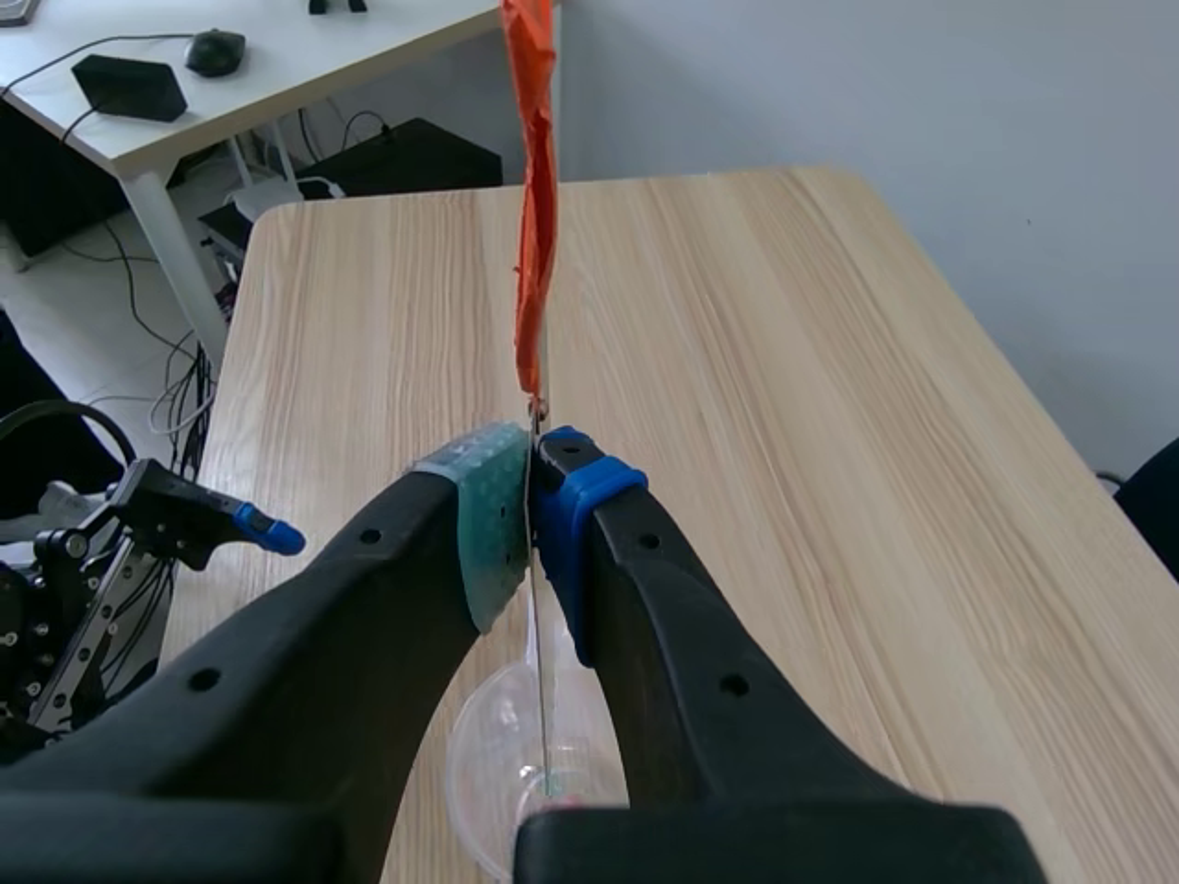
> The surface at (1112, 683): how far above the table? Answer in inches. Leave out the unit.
0.0
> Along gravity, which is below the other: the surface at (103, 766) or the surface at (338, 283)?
surface at (338, 283)
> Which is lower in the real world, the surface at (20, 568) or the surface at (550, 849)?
surface at (20, 568)
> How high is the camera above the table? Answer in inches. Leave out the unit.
15.3
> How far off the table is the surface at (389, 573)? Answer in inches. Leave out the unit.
12.3
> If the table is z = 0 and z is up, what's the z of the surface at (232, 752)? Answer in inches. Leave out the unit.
12.8
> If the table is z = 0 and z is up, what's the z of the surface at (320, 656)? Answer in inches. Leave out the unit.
12.6
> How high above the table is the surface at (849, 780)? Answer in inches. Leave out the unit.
12.9
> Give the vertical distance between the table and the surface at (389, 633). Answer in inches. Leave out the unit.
12.1
